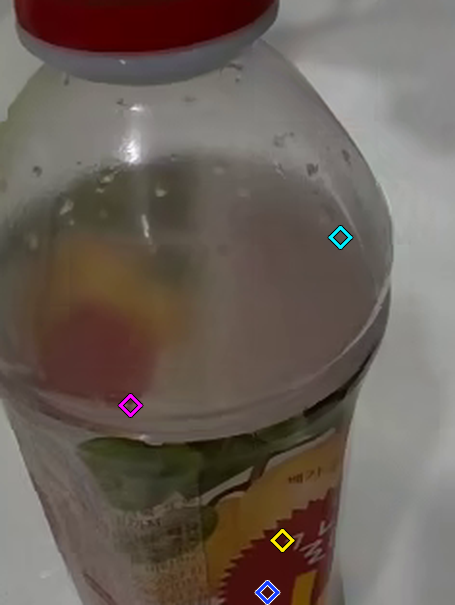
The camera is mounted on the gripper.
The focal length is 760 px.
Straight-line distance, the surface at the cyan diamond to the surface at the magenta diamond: 4 centimetres.
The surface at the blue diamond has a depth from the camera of 15 centimetres.
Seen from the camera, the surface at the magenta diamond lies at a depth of 10 centimetres.
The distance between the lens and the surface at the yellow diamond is 13 centimetres.
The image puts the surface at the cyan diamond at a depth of 10 centimetres.
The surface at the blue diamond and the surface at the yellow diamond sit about 2 centimetres from each other.
